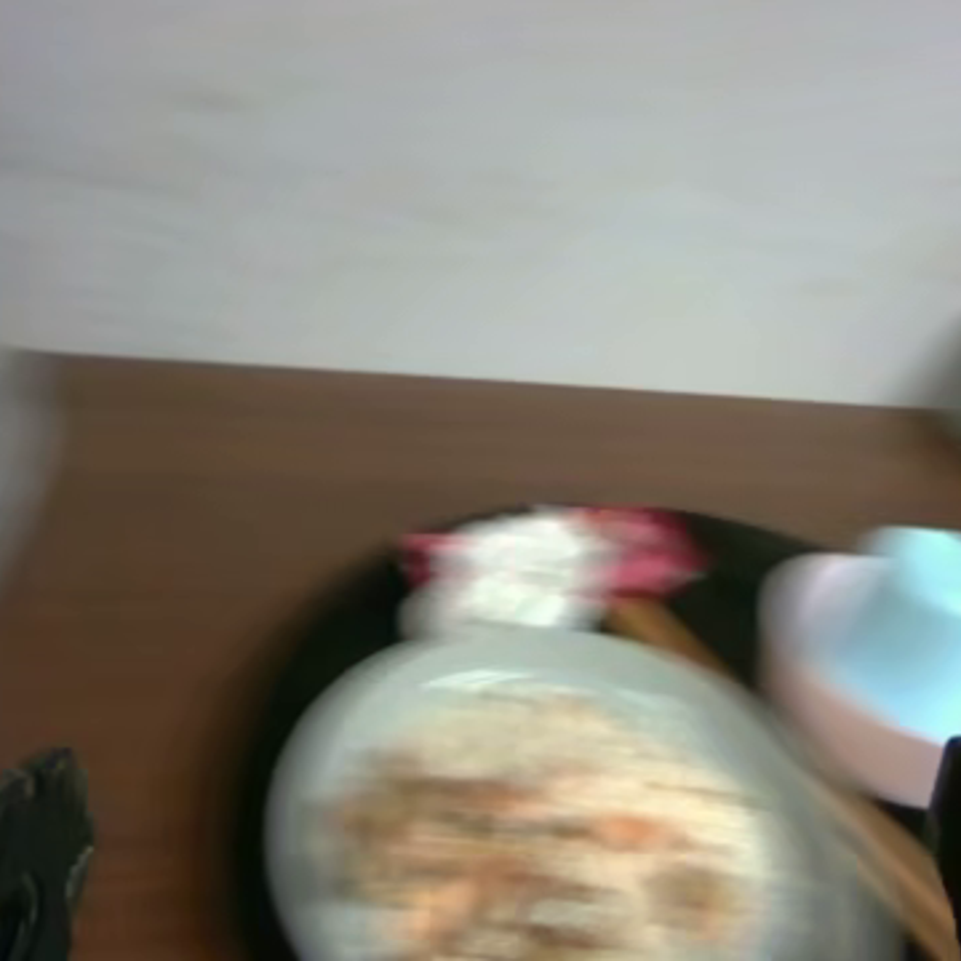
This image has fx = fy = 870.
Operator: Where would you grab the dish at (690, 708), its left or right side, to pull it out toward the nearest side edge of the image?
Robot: right
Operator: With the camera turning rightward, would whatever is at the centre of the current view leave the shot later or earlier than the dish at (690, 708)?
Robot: earlier
